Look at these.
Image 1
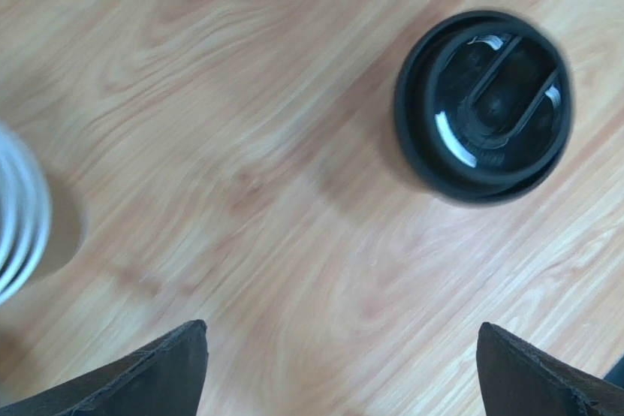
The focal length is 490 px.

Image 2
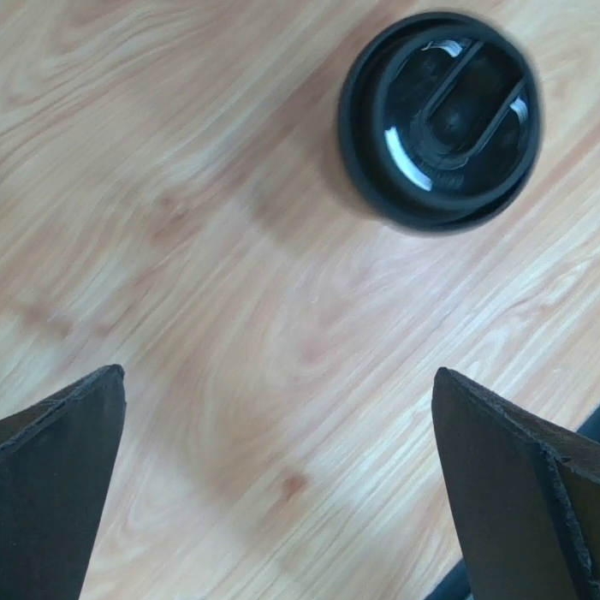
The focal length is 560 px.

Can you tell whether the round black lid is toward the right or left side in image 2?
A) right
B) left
A
